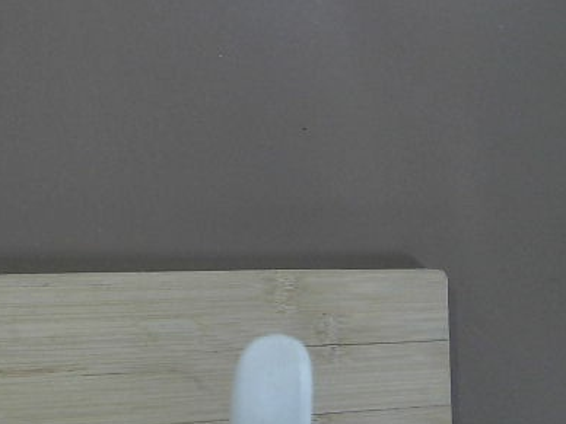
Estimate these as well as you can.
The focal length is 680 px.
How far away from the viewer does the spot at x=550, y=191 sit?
About 37.9 centimeters.
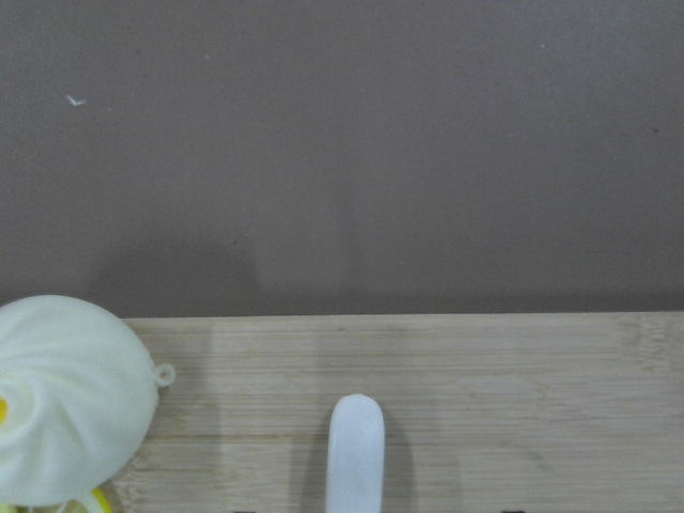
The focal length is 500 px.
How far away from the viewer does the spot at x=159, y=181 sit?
About 18.6 centimeters.
